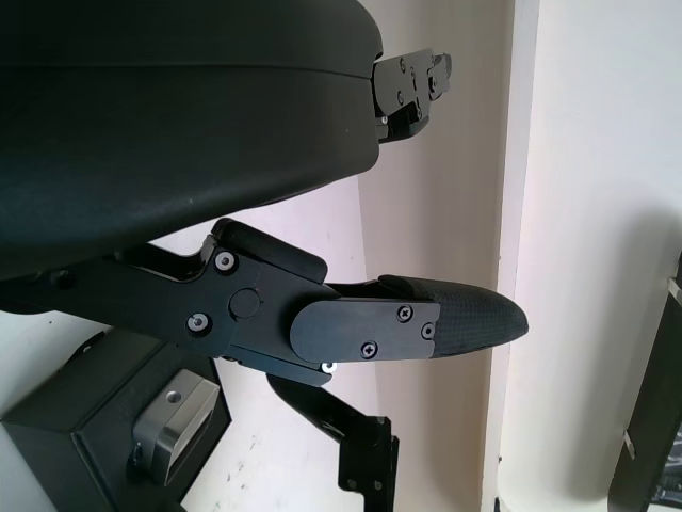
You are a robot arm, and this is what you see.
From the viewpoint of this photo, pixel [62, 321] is 7.0 inches away.
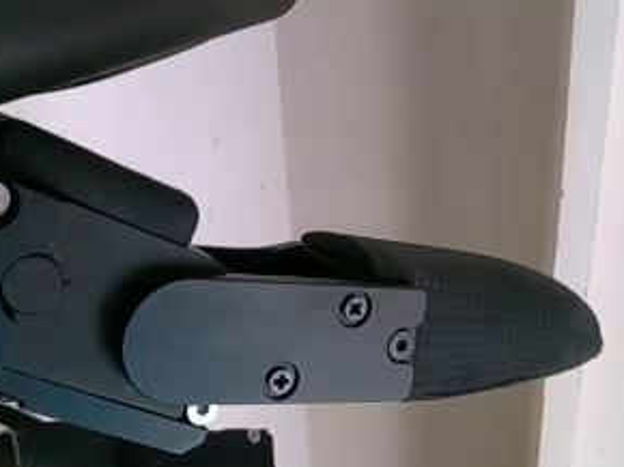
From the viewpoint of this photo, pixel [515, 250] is 26.6 inches away.
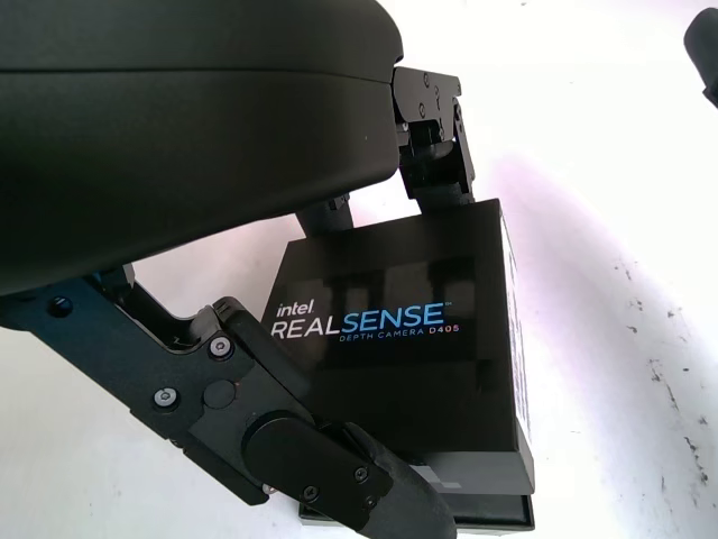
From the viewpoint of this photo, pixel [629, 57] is 14.7 inches away.
